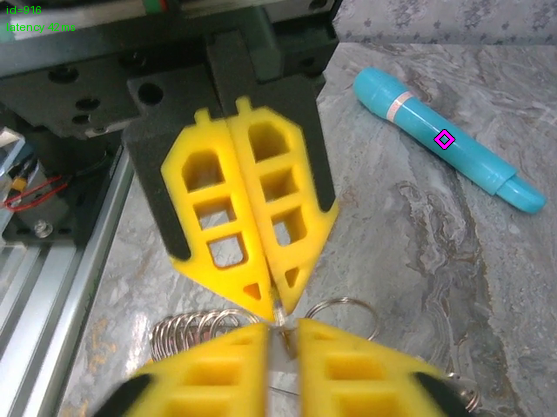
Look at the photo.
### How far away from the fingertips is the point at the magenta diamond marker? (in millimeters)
321 millimeters.

